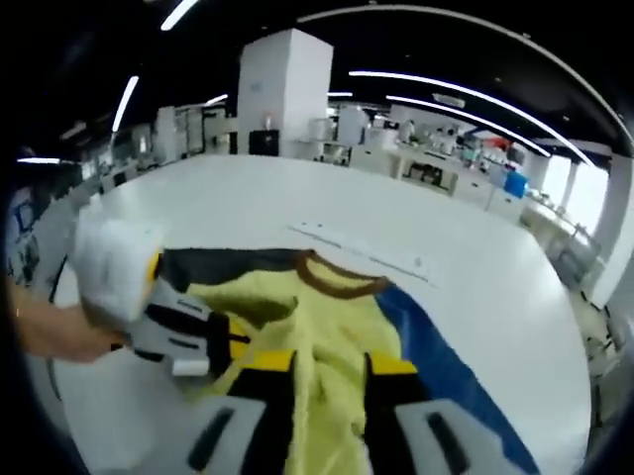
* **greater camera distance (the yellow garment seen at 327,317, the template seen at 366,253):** The template
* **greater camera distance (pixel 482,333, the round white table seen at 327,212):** The round white table seen at 327,212
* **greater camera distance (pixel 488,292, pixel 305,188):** Pixel 305,188
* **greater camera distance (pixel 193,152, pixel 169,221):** Pixel 193,152
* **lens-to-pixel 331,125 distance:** 87.6 in
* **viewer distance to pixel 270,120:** 88.4 in
